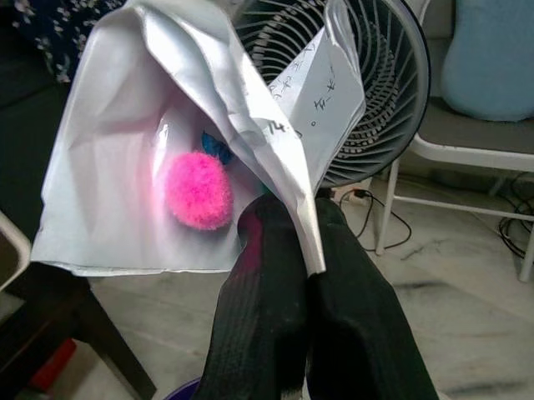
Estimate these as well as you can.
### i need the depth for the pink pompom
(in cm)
Its depth is about 10cm.

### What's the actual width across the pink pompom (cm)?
2cm

